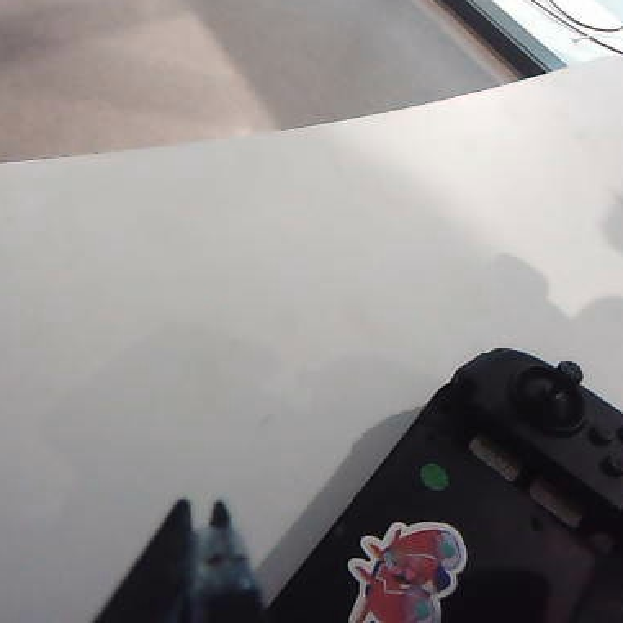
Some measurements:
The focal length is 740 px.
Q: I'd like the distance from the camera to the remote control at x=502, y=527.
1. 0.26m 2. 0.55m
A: 1
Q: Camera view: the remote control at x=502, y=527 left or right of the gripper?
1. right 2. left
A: 1
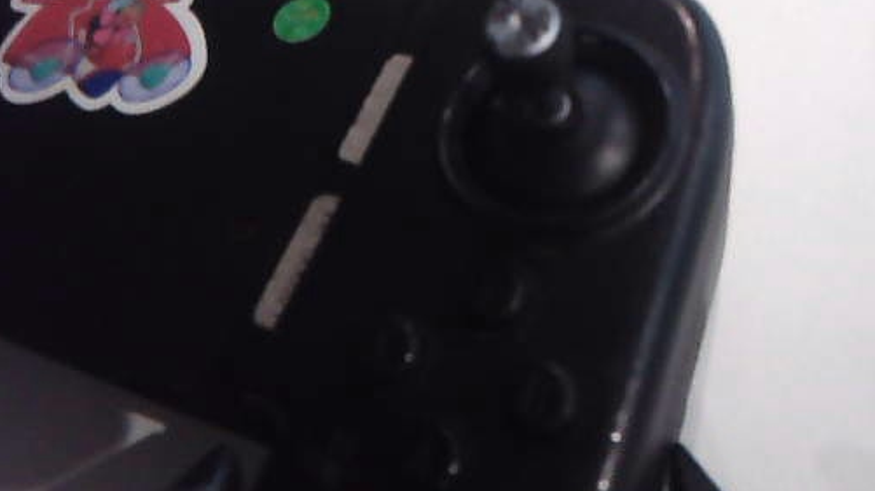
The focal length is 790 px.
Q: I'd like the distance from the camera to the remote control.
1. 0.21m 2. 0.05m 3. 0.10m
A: 3
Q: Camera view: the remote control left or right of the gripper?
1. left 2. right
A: 1
